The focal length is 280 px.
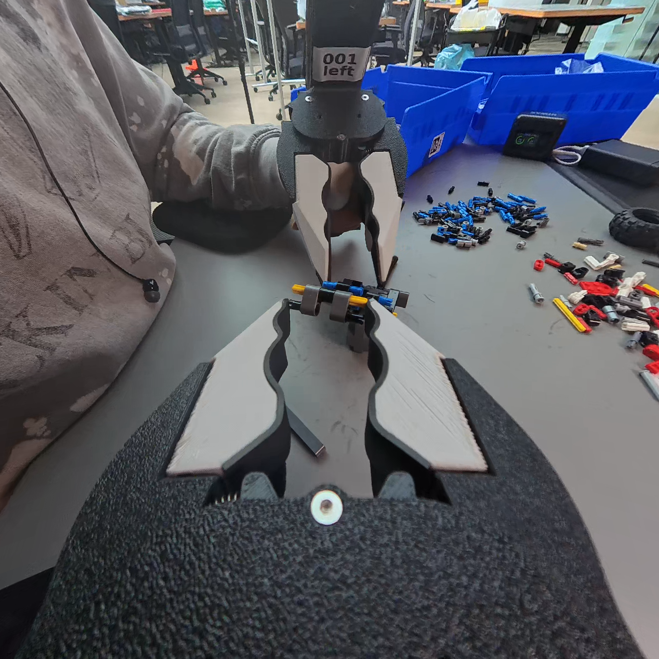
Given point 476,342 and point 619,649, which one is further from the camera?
point 476,342

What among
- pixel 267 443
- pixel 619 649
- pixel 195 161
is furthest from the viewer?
pixel 195 161

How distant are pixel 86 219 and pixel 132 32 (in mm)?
4851

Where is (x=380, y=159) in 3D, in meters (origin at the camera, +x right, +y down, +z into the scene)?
(0.038, -0.127, 0.207)

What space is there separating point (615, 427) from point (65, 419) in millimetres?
382

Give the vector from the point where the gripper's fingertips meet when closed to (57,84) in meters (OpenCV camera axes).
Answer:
(-0.201, -0.167, 0.052)

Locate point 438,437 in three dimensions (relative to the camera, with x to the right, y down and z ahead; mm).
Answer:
(27, 27, 69)

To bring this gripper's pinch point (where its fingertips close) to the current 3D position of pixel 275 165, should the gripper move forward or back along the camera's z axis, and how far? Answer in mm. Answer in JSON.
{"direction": "forward", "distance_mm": 146}

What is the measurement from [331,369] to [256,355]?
0.136m

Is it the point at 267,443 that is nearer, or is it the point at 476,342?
the point at 267,443

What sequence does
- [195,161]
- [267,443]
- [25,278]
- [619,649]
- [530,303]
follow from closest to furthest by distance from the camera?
1. [619,649]
2. [267,443]
3. [25,278]
4. [530,303]
5. [195,161]

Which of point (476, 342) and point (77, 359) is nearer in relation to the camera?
point (77, 359)

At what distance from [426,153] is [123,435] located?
0.544m

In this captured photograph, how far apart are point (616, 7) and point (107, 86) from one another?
3651 mm

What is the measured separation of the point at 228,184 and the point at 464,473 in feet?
1.218

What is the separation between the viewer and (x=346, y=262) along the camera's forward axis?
1.044ft

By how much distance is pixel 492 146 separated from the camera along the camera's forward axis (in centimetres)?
53.5

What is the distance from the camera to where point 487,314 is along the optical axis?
259mm

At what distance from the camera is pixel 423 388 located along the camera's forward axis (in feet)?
0.273

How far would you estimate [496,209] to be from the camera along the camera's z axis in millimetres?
377

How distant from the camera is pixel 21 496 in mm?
173

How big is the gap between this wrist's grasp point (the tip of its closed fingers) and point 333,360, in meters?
0.089

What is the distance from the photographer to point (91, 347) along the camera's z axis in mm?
200

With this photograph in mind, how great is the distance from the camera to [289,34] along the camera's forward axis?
8.511ft

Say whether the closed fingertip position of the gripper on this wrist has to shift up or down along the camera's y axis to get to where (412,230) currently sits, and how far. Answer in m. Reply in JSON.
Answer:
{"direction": "up", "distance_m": 0.114}

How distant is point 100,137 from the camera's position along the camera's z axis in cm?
23.2

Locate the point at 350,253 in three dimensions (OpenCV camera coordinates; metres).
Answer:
(0.025, -0.090, 0.328)
